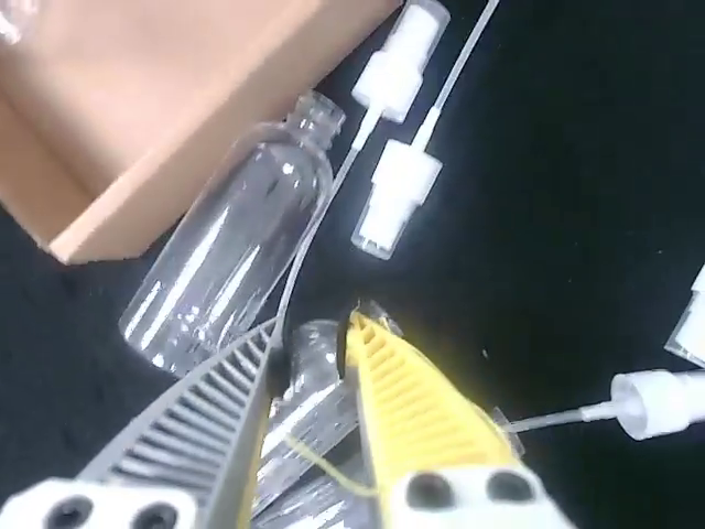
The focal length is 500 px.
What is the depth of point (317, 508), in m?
0.201
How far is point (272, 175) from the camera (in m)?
0.191
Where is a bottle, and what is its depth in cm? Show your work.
Pixel: (204, 291)
Edges: (157, 365), (327, 99)
Size in pixels = sqrt((327 - 157)**2 + (365 - 99)**2) = 316 px
True size ~ 12.5 cm
Distance = focal length * true size / size in pixels = 500 * 12.5 / 316 = 19.8 cm
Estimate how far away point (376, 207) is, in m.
0.206
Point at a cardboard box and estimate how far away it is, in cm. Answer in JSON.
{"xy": [128, 96], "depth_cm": 23.1}
